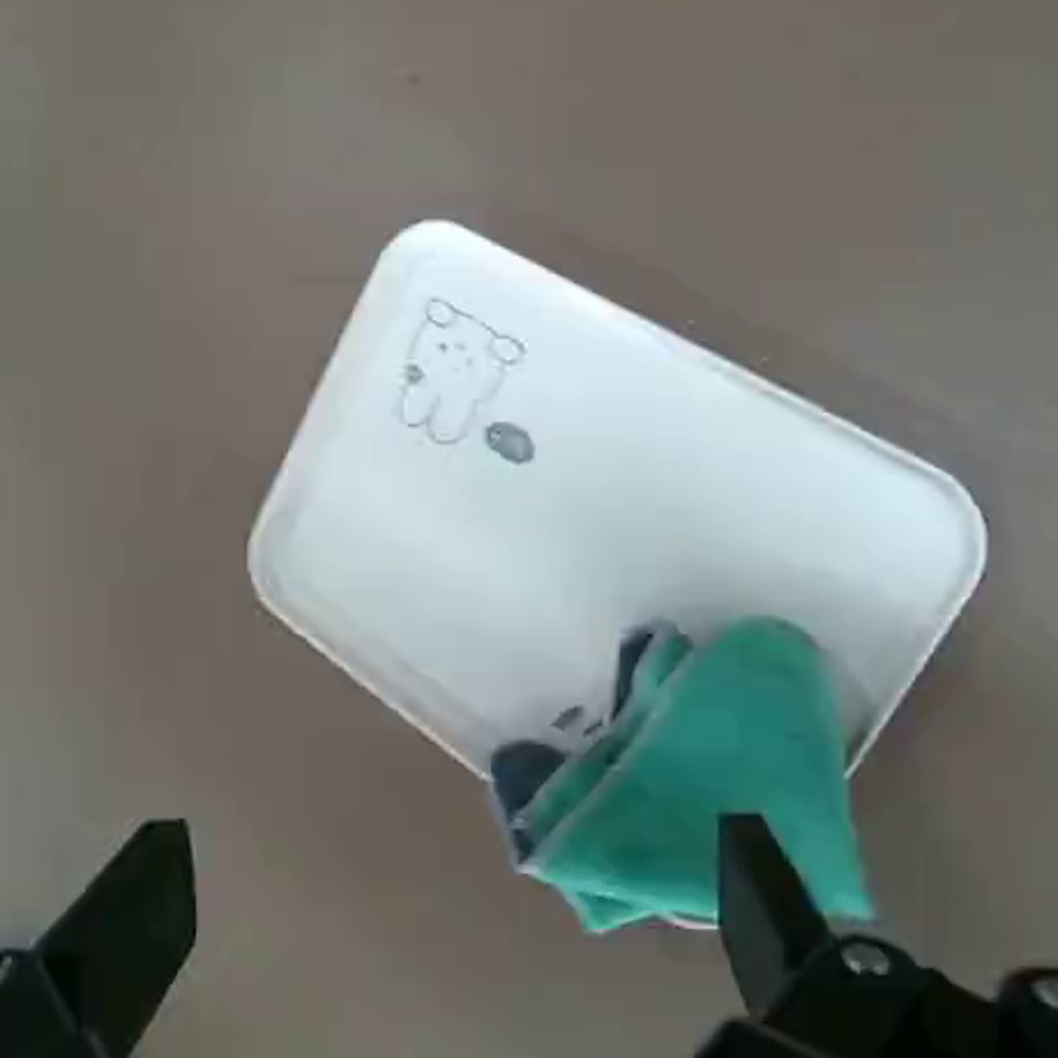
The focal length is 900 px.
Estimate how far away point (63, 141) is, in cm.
55.5
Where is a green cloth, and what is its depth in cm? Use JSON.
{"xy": [727, 722], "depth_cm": 34.8}
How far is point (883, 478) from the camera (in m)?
0.357
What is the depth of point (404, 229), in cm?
45.1
